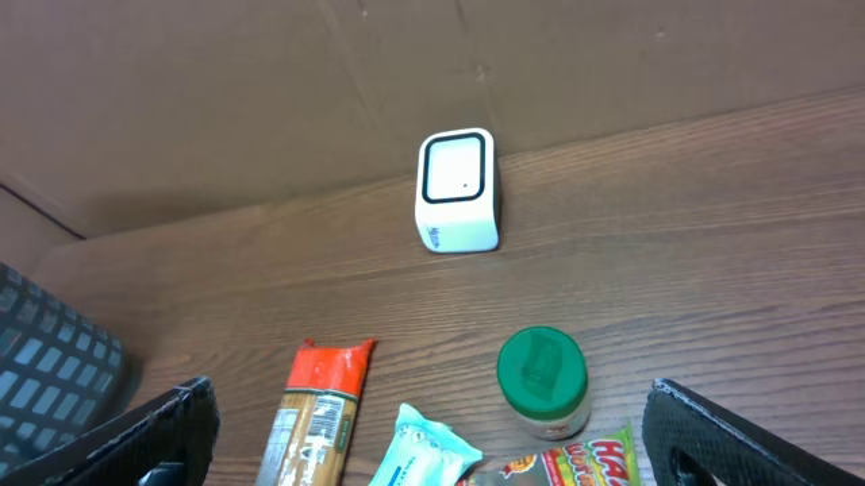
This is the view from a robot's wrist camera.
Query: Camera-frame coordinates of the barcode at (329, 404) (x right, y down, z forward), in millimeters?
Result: -95, 157, 418
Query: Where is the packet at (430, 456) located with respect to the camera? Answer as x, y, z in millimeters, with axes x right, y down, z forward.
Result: 1, 173, 350
